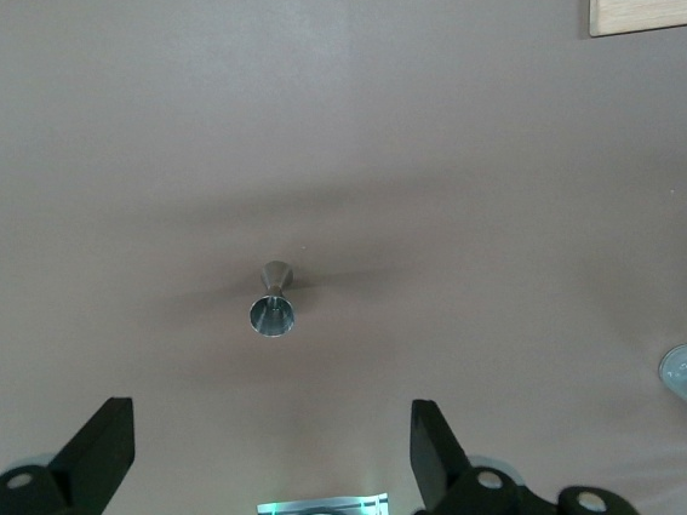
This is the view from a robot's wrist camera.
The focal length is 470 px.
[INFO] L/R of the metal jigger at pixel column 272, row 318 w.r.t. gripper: Left
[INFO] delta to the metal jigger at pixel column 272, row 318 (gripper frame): 2.7 cm to the left, 6.5 cm down, 34.6 cm forward
